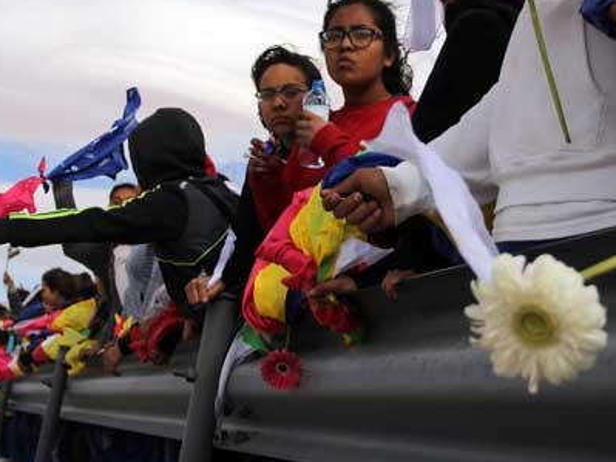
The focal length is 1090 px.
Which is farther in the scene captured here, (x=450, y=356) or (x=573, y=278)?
(x=450, y=356)

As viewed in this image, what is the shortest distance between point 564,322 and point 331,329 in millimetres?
1414

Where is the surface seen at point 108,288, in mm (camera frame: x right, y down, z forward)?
(-1230, 354, 6809)

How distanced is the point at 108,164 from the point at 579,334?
5.53 m

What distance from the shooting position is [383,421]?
220 centimetres

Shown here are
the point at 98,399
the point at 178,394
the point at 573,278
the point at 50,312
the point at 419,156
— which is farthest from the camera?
the point at 50,312

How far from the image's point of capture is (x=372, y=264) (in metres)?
2.80

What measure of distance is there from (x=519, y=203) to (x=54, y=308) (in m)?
7.92

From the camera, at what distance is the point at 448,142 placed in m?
2.36

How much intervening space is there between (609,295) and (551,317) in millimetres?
393

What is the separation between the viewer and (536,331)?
118cm

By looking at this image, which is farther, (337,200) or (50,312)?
(50,312)

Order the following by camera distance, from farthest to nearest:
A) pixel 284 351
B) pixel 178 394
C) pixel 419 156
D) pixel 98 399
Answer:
1. pixel 98 399
2. pixel 178 394
3. pixel 284 351
4. pixel 419 156

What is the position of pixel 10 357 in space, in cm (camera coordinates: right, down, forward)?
(-272, 116, 1011)

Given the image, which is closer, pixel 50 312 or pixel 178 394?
pixel 178 394

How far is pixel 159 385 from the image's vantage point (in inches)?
169

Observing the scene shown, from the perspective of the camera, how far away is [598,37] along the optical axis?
6.46 feet

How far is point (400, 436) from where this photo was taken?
2133 millimetres

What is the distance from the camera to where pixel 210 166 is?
4934mm

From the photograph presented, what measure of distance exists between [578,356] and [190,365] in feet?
9.65

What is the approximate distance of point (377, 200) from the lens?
6.72 ft

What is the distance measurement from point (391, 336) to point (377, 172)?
38cm

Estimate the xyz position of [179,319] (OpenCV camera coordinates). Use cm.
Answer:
(-51, 35, 440)
